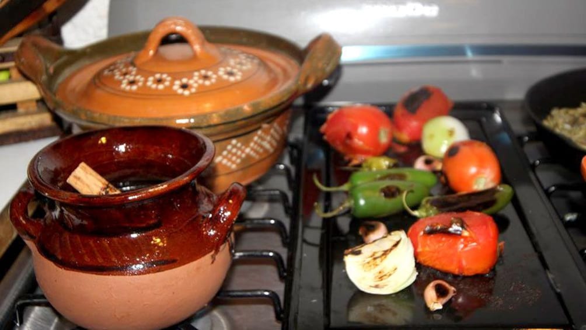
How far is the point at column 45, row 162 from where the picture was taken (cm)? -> It's 73.5 centimeters away.
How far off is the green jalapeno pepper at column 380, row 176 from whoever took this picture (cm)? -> The depth is 91.0 centimeters.
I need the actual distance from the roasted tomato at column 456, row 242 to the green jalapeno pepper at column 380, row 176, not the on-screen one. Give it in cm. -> 13.6 centimeters or so.
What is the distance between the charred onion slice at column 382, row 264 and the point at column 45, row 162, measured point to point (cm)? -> 25.9 centimeters
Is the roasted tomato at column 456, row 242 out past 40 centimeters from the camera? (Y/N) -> Y
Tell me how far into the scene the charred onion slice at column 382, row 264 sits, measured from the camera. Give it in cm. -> Its depth is about 77.3 centimeters.
